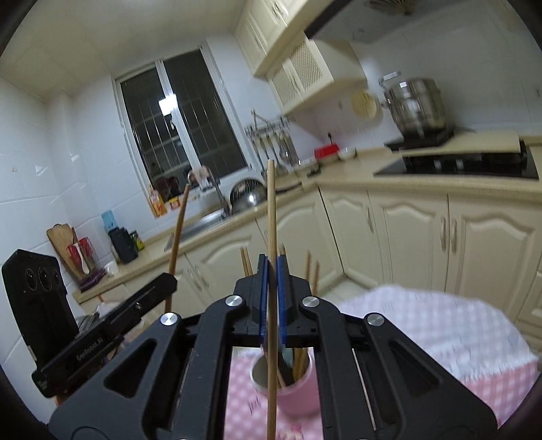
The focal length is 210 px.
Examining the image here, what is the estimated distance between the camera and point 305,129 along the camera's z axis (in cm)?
178.5

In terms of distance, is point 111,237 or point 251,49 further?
point 251,49

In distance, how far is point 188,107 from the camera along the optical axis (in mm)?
1504

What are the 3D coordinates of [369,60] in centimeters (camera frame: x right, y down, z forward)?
(61.2, -94.3, 98.3)

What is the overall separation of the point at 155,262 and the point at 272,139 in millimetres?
1289

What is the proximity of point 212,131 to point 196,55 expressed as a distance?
0.81 meters

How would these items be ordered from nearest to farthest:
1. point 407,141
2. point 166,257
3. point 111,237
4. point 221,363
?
point 221,363 < point 407,141 < point 166,257 < point 111,237

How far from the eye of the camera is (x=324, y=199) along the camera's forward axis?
1.24 m

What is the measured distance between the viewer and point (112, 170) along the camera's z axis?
123.8 centimetres

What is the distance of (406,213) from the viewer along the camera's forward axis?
0.70 meters

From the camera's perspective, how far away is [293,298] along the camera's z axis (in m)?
0.08

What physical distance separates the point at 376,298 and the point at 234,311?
1.266 ft

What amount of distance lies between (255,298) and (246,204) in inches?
46.99

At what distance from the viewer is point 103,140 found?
1177 mm

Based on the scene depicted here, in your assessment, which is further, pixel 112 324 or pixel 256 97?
pixel 256 97

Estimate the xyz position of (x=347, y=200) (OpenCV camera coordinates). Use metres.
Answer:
(0.384, -0.041, 1.039)

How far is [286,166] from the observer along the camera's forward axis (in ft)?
5.72
